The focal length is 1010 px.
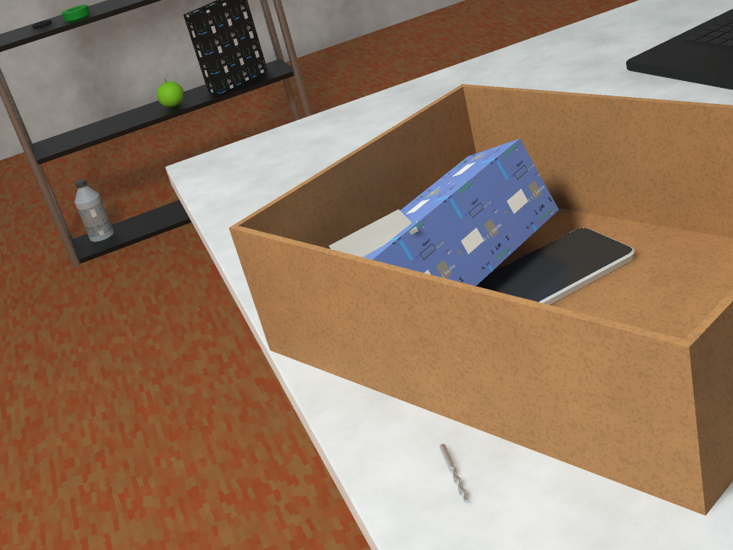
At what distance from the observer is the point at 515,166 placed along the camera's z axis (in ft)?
2.80

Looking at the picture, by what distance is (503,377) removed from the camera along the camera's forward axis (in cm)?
65.7

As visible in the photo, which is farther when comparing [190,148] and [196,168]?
[190,148]

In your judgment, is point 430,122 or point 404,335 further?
point 430,122

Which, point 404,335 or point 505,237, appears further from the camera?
point 505,237

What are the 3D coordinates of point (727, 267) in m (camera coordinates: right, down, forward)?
(0.287, -0.006, 0.804)

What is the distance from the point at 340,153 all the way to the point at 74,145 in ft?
5.19

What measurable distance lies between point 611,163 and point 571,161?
43 millimetres

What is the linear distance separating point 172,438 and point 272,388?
215 mm

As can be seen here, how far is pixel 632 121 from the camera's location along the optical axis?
0.85 m

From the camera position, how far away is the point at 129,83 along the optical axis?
3778 mm

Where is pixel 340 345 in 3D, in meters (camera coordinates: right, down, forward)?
(-0.020, 0.055, 0.779)

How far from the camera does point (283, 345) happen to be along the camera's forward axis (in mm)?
843

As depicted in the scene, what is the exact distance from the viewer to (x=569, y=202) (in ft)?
3.10

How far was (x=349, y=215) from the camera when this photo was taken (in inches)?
35.12

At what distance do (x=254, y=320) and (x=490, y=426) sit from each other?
11.67 inches

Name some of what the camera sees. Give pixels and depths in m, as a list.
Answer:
- phone (560, 266): 0.849 m

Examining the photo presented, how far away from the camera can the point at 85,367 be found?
2.23m
